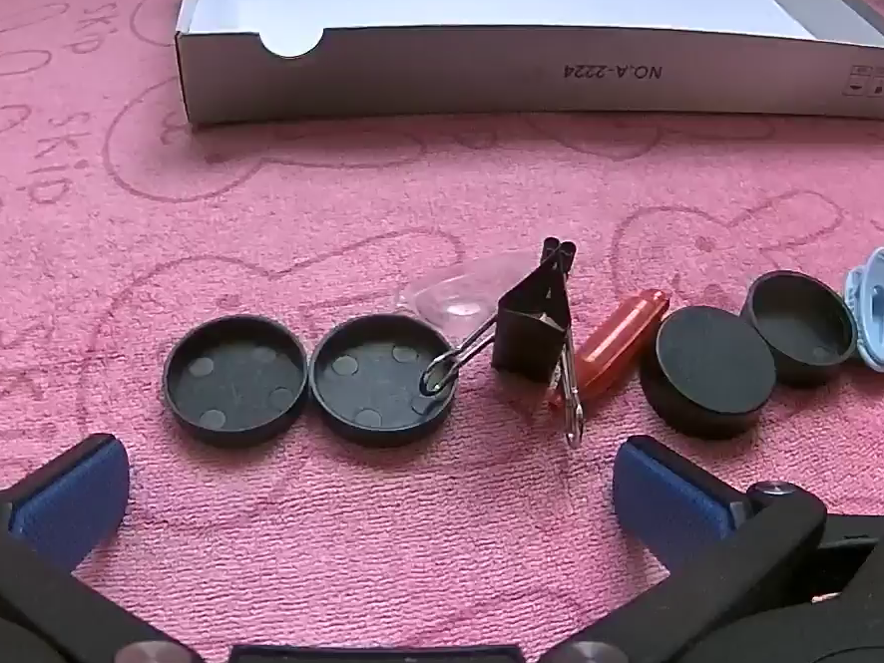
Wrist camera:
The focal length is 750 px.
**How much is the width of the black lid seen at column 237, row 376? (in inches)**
1.3 in

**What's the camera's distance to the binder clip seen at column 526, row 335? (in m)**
0.161 m

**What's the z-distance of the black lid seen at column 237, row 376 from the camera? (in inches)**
6.8 in

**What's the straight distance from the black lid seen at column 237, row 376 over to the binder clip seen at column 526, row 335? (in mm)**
67 mm

